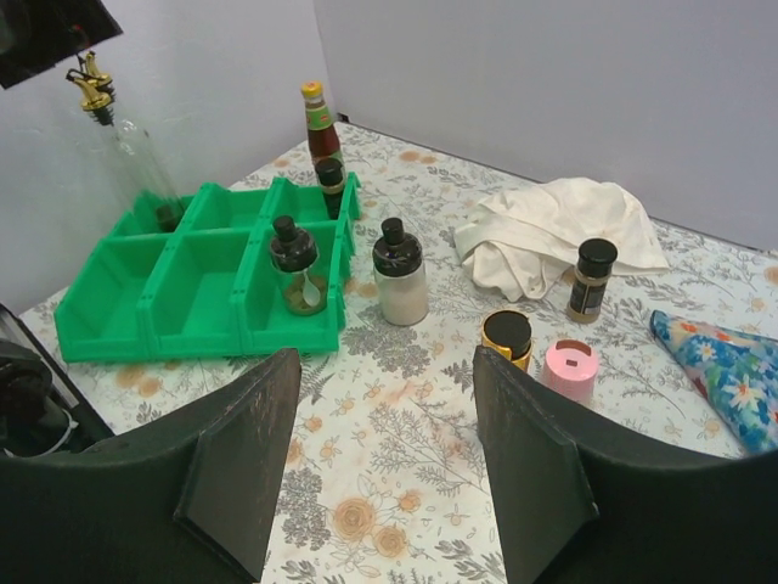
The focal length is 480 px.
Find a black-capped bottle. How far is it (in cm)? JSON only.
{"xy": [398, 258], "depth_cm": 54.8}
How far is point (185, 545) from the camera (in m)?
0.068
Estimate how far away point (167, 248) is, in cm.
65.1
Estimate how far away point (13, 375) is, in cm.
46.6
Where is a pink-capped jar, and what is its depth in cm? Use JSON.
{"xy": [571, 365], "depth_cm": 42.5}
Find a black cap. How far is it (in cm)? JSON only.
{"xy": [598, 254], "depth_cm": 52.3}
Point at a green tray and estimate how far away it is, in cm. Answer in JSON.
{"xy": [192, 291], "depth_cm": 68.8}
